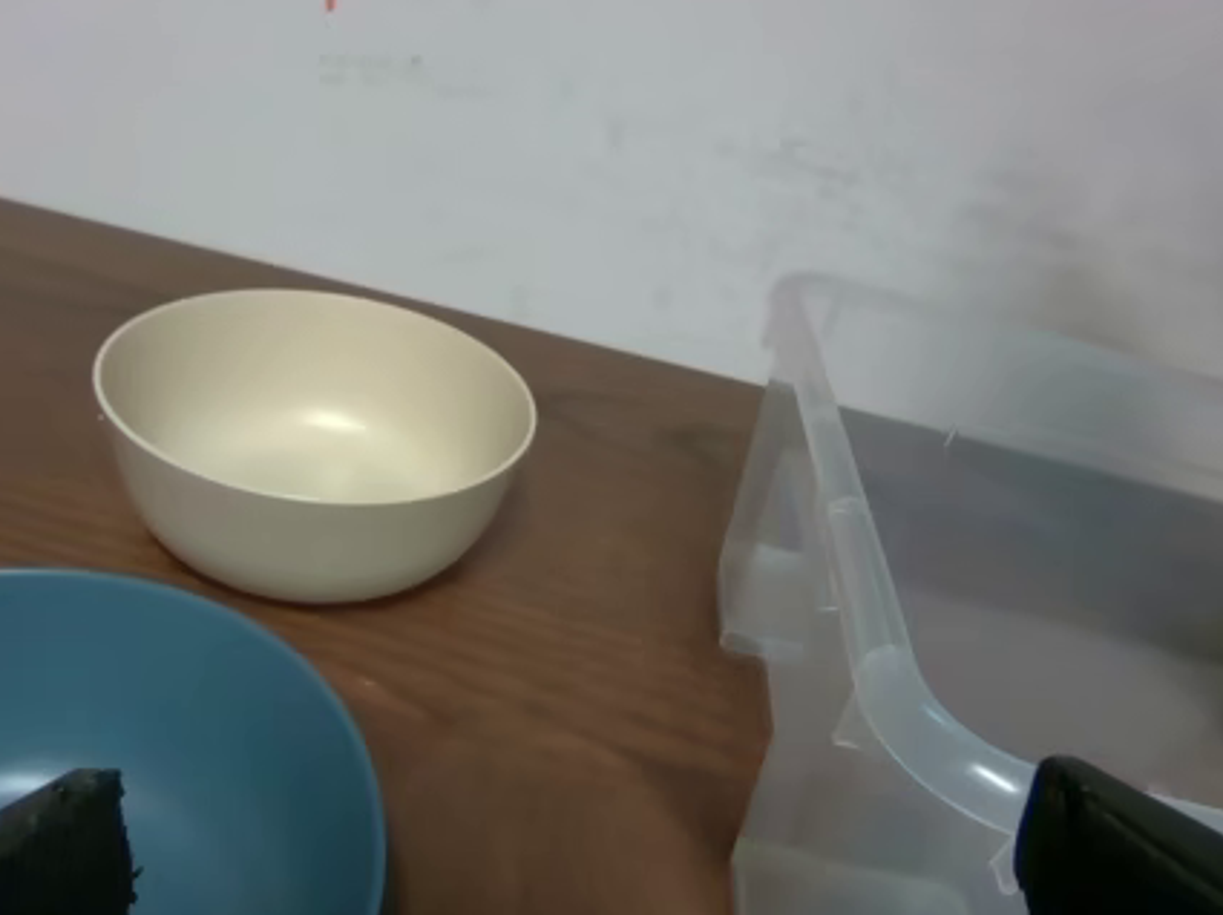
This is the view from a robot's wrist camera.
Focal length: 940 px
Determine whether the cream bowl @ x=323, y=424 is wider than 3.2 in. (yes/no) Yes.
